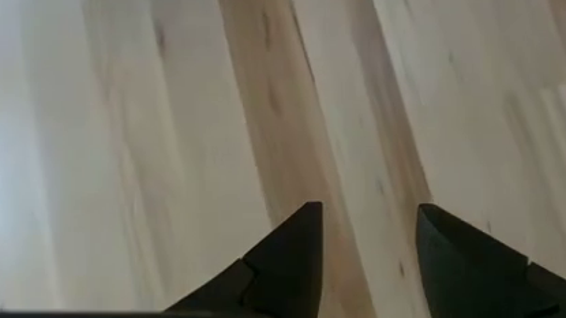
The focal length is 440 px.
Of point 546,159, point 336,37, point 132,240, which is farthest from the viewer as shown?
point 132,240

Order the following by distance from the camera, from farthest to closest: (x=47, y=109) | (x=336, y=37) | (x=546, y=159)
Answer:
(x=47, y=109)
(x=336, y=37)
(x=546, y=159)

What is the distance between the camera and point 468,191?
0.223m

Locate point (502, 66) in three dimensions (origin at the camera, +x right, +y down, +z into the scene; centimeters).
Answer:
(11.8, -5.0, 22.4)

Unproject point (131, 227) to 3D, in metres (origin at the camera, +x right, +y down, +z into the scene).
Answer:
(-0.088, 0.040, 0.274)

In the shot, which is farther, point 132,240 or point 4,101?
point 4,101

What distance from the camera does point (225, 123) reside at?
264 millimetres

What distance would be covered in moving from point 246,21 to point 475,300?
9.02 inches

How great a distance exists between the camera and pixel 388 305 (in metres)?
0.229

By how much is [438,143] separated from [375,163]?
3.5cm

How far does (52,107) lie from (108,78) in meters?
0.042

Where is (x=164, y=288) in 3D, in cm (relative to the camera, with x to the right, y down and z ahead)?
(-6.7, 7.5, 26.4)

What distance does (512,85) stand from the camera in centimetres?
22.2

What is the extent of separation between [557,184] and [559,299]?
0.603 feet

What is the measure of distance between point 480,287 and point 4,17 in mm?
348

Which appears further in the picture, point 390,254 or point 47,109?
point 47,109

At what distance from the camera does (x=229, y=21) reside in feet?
0.886

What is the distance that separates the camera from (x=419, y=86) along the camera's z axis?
0.235 metres

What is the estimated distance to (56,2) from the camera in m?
0.305

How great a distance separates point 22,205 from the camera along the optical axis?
11.63 inches

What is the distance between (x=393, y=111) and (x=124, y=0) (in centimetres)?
18.5

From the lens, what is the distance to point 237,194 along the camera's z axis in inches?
10.14

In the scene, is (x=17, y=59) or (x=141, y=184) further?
(x=17, y=59)
